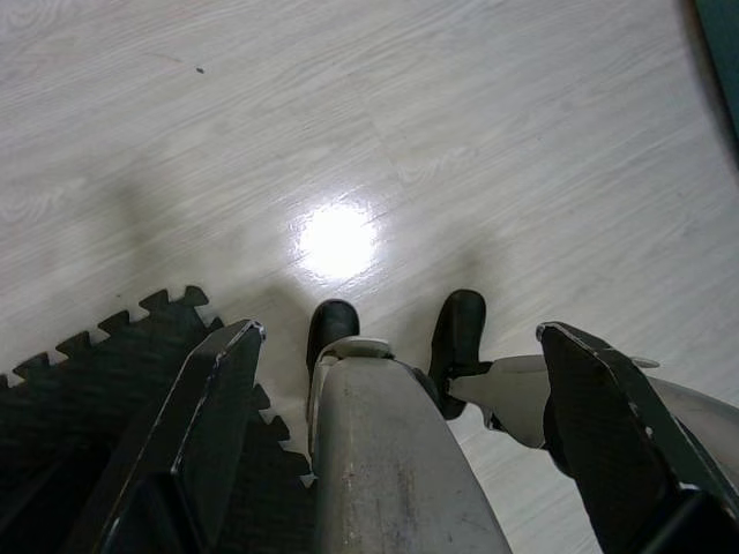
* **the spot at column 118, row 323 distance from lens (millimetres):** 599
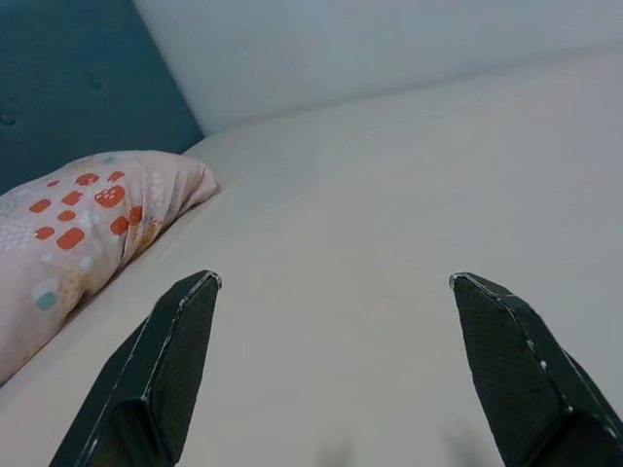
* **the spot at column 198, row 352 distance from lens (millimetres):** 92
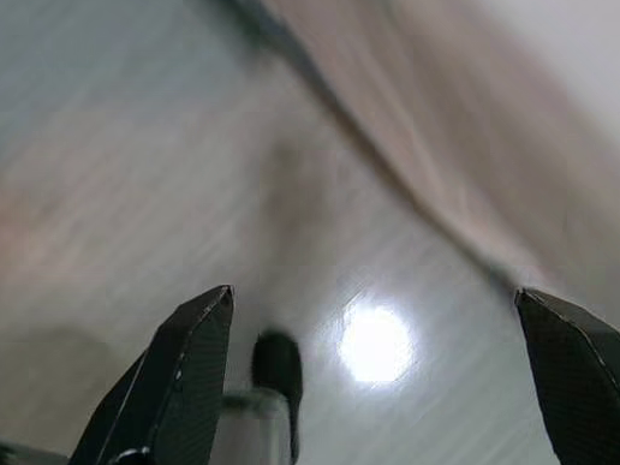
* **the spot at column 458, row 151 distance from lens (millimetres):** 315
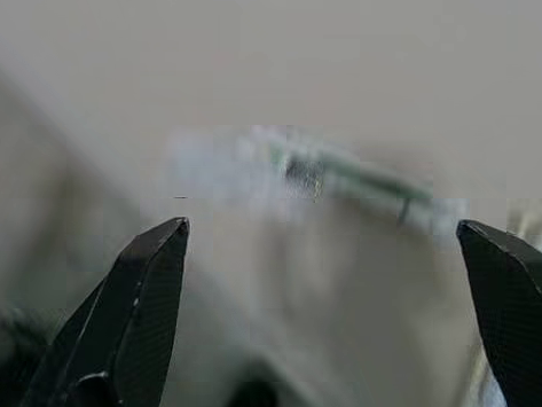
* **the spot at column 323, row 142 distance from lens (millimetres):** 269
